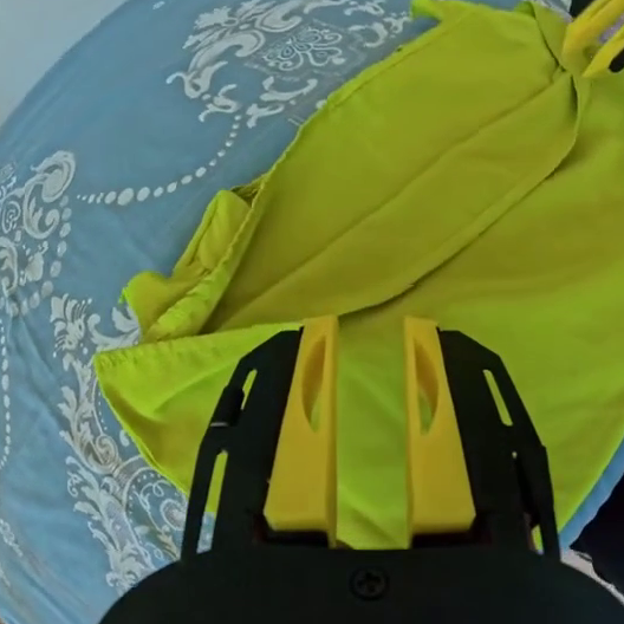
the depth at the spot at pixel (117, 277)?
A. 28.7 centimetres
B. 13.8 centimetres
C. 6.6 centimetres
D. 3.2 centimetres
A. 28.7 centimetres
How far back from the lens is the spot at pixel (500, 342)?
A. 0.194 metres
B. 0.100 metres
A. 0.194 metres
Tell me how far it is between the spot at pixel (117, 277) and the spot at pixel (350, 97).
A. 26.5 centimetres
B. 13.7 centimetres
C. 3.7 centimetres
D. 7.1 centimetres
A. 26.5 centimetres
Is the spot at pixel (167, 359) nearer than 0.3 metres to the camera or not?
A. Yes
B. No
A. Yes
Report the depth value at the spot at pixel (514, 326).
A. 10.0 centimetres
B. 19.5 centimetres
B. 19.5 centimetres
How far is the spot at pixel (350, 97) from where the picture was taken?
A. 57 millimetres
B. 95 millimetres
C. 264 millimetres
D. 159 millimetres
C. 264 millimetres
